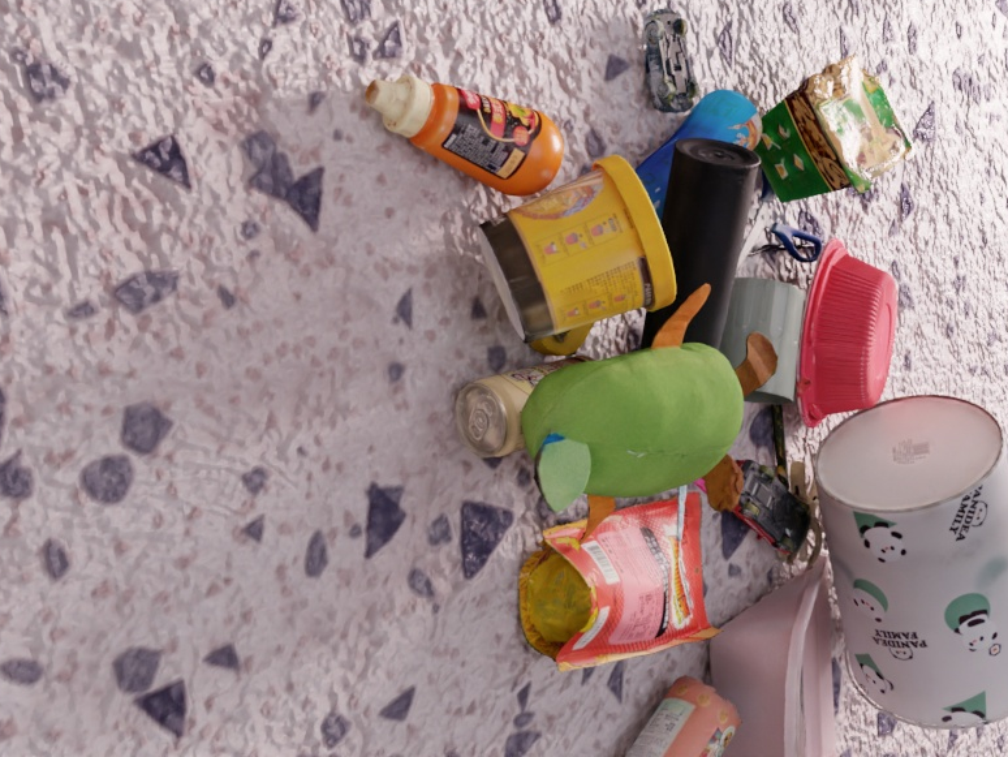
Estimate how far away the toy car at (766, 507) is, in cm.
113.4
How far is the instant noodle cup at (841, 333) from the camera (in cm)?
118.1
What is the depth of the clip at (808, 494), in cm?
119.9
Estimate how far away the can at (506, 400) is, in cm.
89.9
